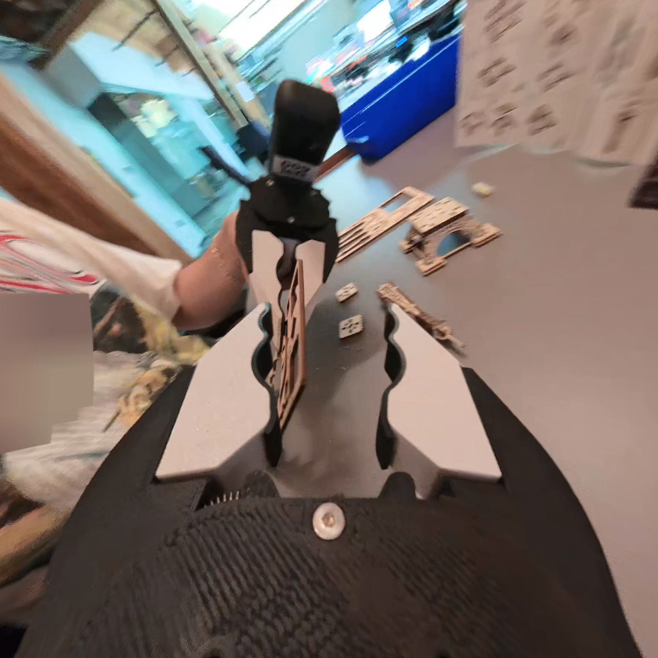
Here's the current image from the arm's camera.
Prompt: Work out whether the spot at pixel <167, 653> or the grey table at <569, 320> is the more distant one.
Response: the grey table at <569, 320>

Prompt: Work out whether the spot at pixel <107, 129> or the spot at pixel <31, 462> is the more distant one.
Response: the spot at pixel <107, 129>

Prompt: Work out whether the spot at pixel <448, 284> or the spot at pixel <161, 23> is the more distant one.
Response: the spot at pixel <161, 23>

Prompt: Work out whether the spot at pixel <225, 51> or the spot at pixel <234, 361> is the more distant one.
Response: the spot at pixel <225, 51>

Prompt: How far off is the spot at pixel <448, 284> from the grey table at <569, 320>? Answer in inches.
Response: 4.1 in

Prompt: If you stretched a string from the spot at pixel <234, 361> straight to the spot at pixel <31, 462>, how long would it be? Answer in inches.
Response: 10.3 in

Prompt: How distant is the spot at pixel <225, 51> from the spot at pixel <167, 653>? Answer in inches.
Response: 267.7 in

Prompt: Let me check the distance from the spot at pixel <161, 23> to the spot at pixel <107, 129>. Answer in inches.
Response: 73.7 in

